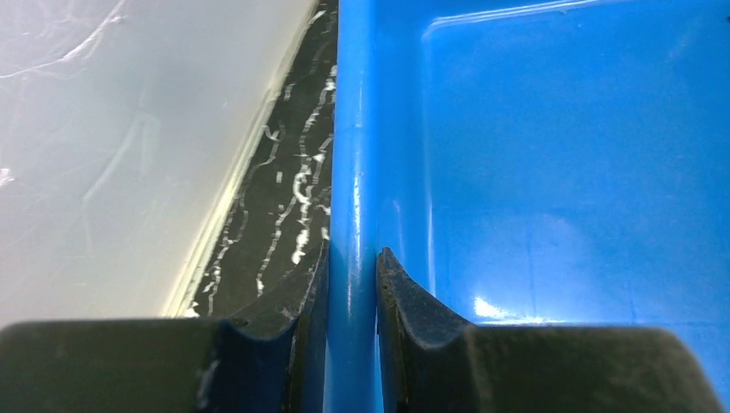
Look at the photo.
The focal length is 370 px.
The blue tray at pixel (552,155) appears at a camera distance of 0.258 meters.
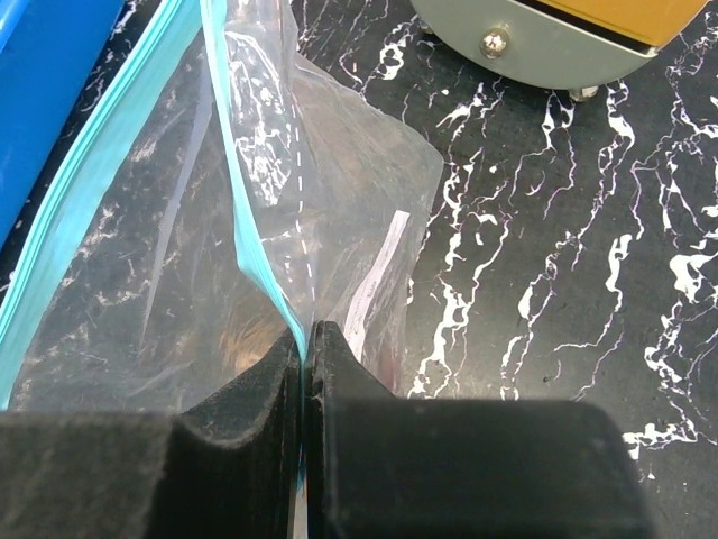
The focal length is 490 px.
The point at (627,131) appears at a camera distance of 0.438 meters.
